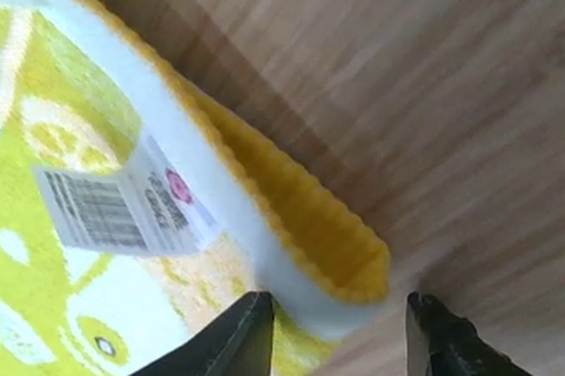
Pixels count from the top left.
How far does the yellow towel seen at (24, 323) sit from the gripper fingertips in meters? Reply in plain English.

Around 0.164 m, I'd say.

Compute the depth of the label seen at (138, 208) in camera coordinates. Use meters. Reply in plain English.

It's roughly 0.169 m from the lens.

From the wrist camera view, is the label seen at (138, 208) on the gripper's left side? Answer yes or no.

Yes.

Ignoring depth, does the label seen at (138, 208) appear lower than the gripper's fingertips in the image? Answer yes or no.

No.

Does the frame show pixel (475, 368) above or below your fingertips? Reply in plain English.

Pixel (475, 368) appears below the fingertips in the frame.

